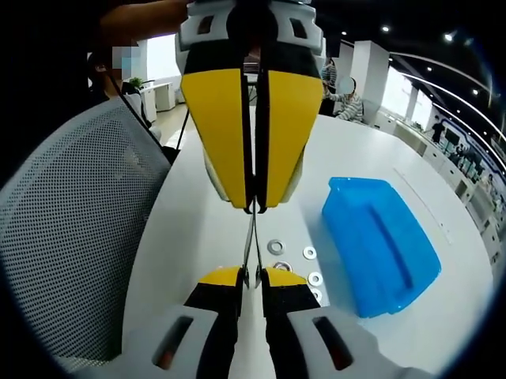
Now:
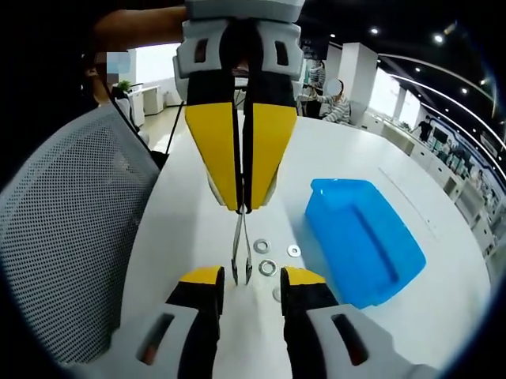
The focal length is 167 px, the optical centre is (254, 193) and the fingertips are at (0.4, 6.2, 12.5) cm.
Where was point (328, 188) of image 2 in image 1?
[346, 187]
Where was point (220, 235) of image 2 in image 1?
[231, 235]
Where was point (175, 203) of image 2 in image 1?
[186, 198]
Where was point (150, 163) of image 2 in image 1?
[161, 158]
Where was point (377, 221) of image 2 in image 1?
[394, 223]
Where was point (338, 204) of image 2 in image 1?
[356, 204]
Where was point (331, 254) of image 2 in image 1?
[348, 257]
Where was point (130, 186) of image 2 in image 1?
[140, 181]
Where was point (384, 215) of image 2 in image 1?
[401, 217]
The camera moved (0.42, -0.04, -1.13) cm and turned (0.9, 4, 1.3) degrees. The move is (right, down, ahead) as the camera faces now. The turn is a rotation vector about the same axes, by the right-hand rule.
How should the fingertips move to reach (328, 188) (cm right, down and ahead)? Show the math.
Match in image 1: (346, 187)
Lens distortion: too large to triangulate
Estimated depth ≈ 21.5 cm
Right of the camera ≈ 10.2 cm
Down from the camera ≈ -0.7 cm
Offset = (right, down, depth) - fingertips = (10.2, -0.7, 21.5) - (0.4, 6.2, 12.5) = (9.8, -6.9, 9.0) cm
Between the fingers? no
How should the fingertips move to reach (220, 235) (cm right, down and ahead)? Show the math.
Match in image 1: (231, 235)
Lens distortion: small
Corrected for the turn = (231, 235) rotated by (-0.9, -4, -1.3) degrees = (220, 239)
Disparity in y = 239 - 235 = 4 px, too small to triangulate
Estimated depth ≈ 18.8 cm
Right of the camera ≈ -3.9 cm
Down from the camera ≈ 5.0 cm
Offset = (right, down, depth) - fingertips = (-3.9, 5.0, 18.8) - (0.4, 6.2, 12.5) = (-4.3, -1.2, 6.3) cm
Between the fingers? no
